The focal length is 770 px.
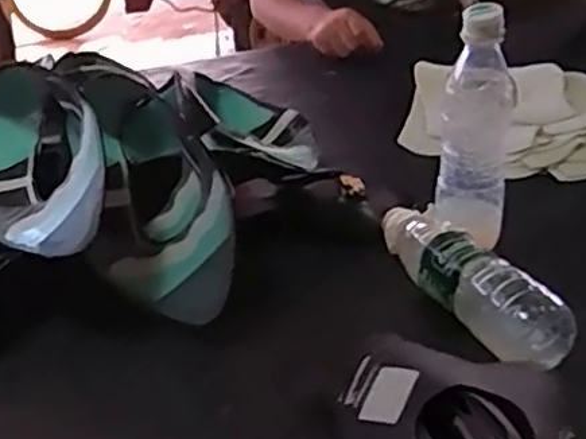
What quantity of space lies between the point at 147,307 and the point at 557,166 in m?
0.51

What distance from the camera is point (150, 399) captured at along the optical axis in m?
0.58

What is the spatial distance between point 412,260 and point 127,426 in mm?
292

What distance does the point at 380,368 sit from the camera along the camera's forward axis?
55.6cm

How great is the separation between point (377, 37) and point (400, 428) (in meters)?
0.82

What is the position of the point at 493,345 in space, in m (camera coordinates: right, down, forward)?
(0.156, 0.098, 0.605)

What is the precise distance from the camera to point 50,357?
628mm

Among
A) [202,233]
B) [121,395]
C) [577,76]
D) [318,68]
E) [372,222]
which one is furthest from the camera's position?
[318,68]

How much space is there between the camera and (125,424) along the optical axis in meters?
0.56

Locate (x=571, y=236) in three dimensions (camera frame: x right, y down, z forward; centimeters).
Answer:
(28.9, 1.8, 81.5)

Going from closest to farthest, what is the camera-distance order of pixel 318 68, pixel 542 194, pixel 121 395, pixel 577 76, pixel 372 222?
pixel 121 395 < pixel 372 222 < pixel 542 194 < pixel 577 76 < pixel 318 68

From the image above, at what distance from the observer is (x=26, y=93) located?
0.77 m

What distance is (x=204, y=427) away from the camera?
55.2 cm

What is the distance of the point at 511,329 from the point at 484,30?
10.05 inches

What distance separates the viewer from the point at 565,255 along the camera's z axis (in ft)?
2.58

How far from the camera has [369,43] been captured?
1.20 meters

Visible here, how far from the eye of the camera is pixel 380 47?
3.943 feet

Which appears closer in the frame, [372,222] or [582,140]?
[372,222]

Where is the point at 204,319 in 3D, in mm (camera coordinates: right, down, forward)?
(-73, 83, 633)

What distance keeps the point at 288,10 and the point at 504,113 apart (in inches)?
28.57

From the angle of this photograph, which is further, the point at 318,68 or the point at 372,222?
the point at 318,68

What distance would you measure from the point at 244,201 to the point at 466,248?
0.962 ft

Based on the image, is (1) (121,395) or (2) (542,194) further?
(2) (542,194)
